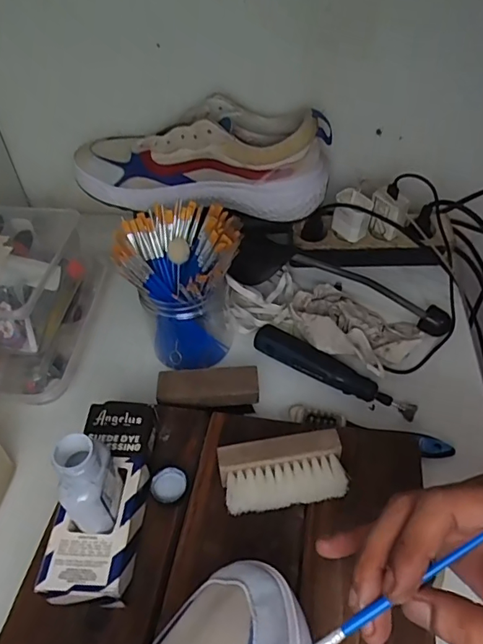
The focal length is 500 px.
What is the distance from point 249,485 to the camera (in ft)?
1.223

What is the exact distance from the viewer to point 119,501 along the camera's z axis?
1.156ft

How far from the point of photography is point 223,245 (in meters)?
0.454

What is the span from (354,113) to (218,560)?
1.695 ft

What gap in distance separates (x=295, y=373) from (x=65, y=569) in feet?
0.907

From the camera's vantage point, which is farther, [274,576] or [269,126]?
[269,126]

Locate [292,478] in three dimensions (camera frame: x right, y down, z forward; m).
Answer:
(0.039, 0.119, 0.375)

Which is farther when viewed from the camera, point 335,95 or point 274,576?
point 335,95

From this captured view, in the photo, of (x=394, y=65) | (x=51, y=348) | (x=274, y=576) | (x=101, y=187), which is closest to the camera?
(x=274, y=576)

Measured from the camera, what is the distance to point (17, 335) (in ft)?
1.638

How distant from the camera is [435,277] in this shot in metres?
0.618

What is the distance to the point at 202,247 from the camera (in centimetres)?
47.4

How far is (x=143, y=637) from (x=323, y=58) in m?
0.565

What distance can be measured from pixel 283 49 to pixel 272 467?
1.570 feet

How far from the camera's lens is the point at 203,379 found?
47.1 centimetres

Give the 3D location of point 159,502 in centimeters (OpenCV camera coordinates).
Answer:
(-6.3, 13.9, 38.3)

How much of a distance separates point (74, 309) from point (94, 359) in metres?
0.078

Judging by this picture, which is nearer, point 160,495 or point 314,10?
point 160,495

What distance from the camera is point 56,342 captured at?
54.1 centimetres

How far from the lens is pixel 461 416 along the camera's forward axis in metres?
0.479

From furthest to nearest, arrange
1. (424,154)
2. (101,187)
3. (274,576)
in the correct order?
1. (424,154)
2. (101,187)
3. (274,576)

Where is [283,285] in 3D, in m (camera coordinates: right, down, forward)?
(0.049, -0.043, 0.580)

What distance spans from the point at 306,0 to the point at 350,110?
6.49 inches
